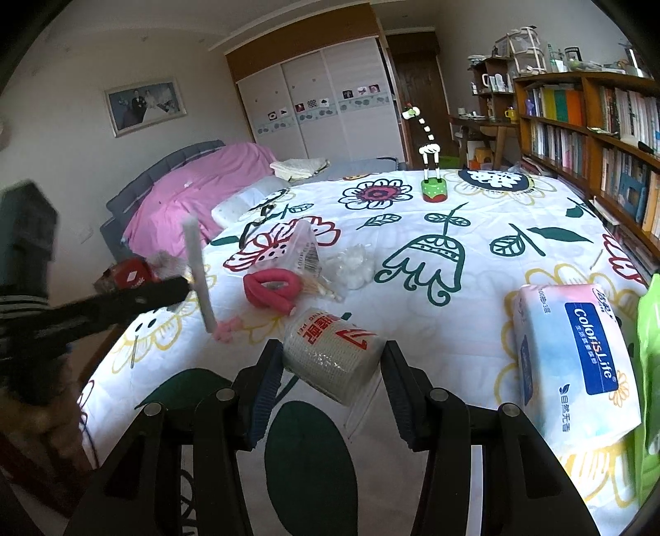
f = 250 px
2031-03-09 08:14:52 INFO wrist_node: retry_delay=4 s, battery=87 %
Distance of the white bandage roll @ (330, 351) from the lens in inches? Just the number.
4.1
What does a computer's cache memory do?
Cache memory keeps frequently used data close to the processor so it can be reached faster.
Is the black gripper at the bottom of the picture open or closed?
The gripper is partly open, with its two jaws apart.
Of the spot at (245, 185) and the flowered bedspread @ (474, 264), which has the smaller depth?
flowered bedspread @ (474, 264)
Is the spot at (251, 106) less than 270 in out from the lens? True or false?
true
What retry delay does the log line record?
The log line records a retry delay of 4 s.
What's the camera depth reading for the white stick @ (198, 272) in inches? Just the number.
6.2
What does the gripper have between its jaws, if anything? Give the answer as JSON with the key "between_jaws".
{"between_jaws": "a white roll in clear wrapping with red printing"}
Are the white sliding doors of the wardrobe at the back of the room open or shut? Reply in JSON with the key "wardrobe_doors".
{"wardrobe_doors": "shut"}
